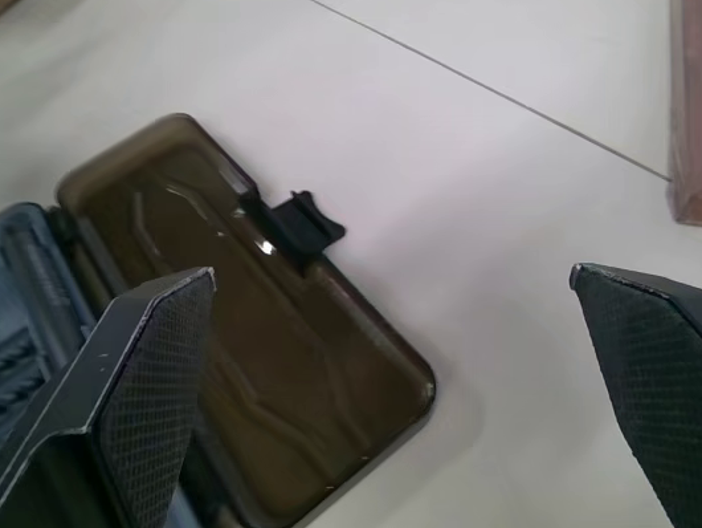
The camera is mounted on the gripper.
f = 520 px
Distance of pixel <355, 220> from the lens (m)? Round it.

Approximately 0.24 m

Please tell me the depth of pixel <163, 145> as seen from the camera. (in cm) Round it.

Approximately 27 cm

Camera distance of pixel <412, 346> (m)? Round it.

Approximately 0.20 m

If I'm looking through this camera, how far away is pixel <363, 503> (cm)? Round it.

Approximately 18 cm

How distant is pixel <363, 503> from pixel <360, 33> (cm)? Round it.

Approximately 27 cm

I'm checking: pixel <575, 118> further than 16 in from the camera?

Nope

